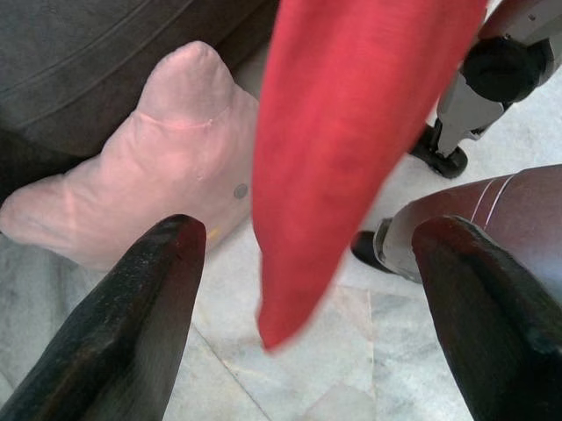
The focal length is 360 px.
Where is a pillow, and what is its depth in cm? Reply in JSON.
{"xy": [178, 157], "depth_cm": 52.3}
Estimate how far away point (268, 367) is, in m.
0.74
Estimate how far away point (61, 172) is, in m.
0.53
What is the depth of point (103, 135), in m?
0.51
